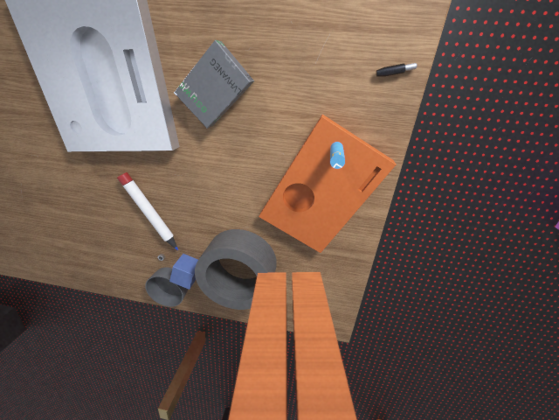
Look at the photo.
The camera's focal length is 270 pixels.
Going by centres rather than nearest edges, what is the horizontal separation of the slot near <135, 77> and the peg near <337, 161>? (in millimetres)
234 mm
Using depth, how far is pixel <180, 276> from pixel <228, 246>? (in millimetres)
111 mm
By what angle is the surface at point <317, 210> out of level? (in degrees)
0 deg
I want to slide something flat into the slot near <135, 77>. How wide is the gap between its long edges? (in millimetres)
12 mm
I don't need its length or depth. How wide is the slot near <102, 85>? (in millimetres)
51 mm
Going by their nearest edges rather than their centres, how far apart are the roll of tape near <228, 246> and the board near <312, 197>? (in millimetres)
37 mm
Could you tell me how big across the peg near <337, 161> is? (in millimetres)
14 mm
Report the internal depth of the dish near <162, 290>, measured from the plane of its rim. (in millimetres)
23 mm
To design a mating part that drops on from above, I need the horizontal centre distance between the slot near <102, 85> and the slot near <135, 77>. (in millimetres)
45 mm
